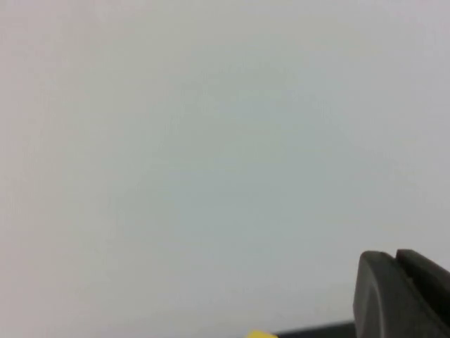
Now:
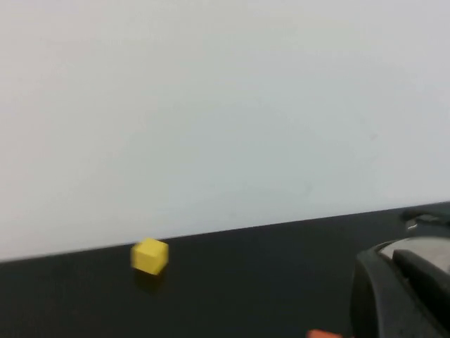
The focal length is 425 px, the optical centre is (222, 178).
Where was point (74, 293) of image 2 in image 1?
out of view
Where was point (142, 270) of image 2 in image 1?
out of view
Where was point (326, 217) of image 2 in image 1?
out of view
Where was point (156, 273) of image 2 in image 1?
out of view
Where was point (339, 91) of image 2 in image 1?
out of view
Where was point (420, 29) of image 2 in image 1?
out of view
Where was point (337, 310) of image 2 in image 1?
out of view
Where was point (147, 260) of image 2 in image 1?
out of view
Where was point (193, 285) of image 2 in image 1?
out of view
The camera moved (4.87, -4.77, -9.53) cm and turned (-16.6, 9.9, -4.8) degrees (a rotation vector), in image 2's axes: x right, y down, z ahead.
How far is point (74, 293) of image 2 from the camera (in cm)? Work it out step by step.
Match in image 1: out of view, so can't triangulate
Depth by eye ~ 57.9 cm
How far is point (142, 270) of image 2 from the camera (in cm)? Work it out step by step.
Match in image 1: out of view, so can't triangulate
Depth by eye ~ 62.8 cm
